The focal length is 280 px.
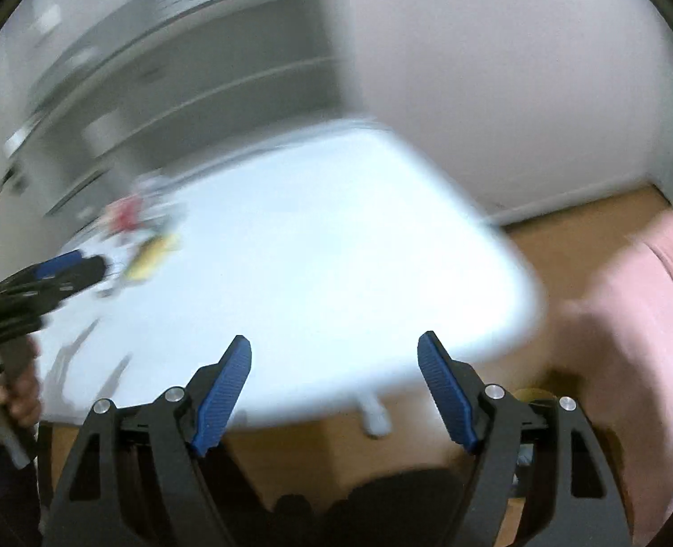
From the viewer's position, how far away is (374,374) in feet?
0.525

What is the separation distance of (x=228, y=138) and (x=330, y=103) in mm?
246

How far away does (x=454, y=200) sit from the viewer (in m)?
0.246

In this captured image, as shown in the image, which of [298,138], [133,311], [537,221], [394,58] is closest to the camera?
[133,311]

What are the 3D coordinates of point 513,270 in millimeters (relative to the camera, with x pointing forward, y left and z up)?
(183, -139, 2)

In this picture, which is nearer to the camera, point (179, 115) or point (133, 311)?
point (133, 311)

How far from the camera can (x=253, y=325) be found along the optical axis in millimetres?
196

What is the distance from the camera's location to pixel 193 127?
0.503m

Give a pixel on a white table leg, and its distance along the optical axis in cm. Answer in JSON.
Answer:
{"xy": [372, 412], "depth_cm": 72.8}

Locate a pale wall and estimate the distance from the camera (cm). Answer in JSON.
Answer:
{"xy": [513, 88], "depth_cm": 59.0}

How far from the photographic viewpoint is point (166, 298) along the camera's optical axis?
232 mm

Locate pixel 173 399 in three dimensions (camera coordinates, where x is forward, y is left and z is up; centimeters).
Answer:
(6.8, 5.1, -3.9)

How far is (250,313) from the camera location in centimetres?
20.4

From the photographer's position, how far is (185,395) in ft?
0.228

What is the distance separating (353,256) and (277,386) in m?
0.117

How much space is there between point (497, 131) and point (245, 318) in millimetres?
952

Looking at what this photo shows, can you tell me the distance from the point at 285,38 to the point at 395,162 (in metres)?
0.410

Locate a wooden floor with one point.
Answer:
(572, 236)

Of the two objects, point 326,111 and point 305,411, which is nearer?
point 305,411

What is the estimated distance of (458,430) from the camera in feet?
0.220
